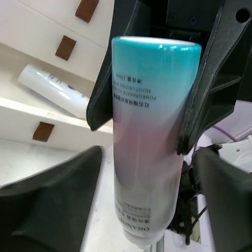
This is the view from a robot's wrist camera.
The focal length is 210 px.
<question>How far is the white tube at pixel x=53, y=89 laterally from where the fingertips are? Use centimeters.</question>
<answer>left 18.7 cm</answer>
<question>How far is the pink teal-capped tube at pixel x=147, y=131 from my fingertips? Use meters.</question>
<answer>0.054 m</answer>
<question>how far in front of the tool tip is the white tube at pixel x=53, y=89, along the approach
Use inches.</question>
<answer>8.3 in</answer>
